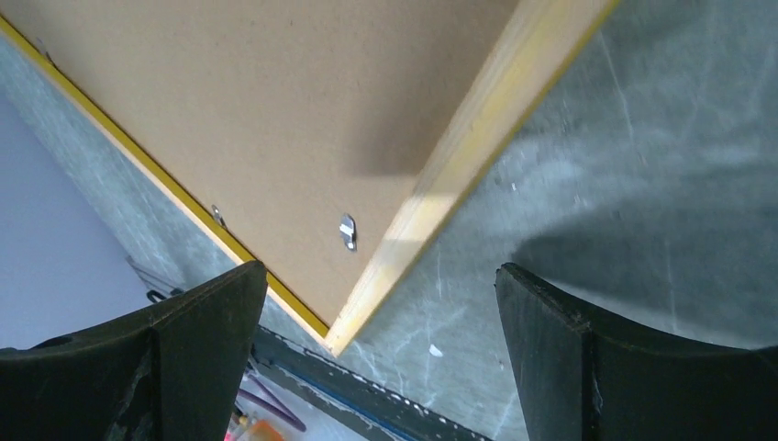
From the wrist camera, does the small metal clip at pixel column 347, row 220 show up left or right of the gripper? left
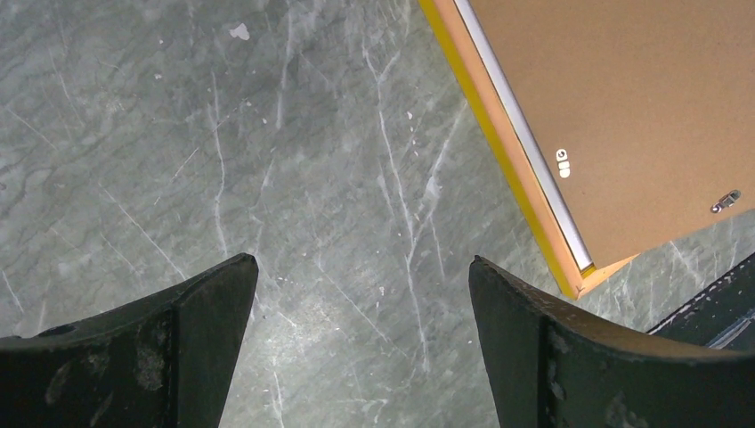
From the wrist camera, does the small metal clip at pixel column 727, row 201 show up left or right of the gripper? right
